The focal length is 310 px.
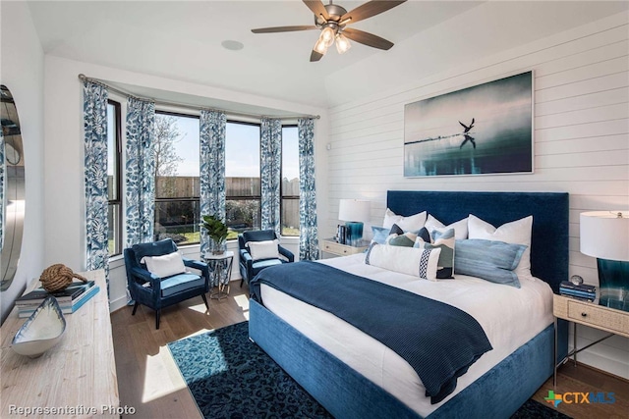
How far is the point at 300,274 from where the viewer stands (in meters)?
2.79

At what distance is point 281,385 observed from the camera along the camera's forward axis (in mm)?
2471

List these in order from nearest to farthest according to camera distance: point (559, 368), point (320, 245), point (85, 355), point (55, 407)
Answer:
point (55, 407) < point (85, 355) < point (559, 368) < point (320, 245)

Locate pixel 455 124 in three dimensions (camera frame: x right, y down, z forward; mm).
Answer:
(1685, -1021, 3650)

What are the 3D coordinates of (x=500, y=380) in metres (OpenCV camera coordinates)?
(1.18, 1.08, 1.93)

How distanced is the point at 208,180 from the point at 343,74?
2.63 meters

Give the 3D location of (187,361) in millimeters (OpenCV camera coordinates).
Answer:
(-1160, 1388, 2785)

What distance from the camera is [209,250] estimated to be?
479 cm

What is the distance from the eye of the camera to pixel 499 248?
2721 mm

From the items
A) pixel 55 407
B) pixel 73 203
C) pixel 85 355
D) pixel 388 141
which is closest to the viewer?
pixel 55 407

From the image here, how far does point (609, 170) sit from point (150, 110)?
5.16 m

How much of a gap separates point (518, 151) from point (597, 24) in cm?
117

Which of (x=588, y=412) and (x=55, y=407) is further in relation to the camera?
(x=588, y=412)

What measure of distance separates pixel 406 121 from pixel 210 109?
299 cm

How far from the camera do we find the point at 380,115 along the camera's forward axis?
181 inches

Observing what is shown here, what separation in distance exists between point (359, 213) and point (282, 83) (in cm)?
228

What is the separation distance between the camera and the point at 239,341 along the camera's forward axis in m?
3.15

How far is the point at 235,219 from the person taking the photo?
5.37 metres

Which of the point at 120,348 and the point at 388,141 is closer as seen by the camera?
the point at 120,348

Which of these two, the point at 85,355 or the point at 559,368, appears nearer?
the point at 85,355

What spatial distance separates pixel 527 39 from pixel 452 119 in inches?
38.9

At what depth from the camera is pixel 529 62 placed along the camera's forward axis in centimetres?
303

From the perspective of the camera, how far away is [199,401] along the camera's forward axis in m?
2.27
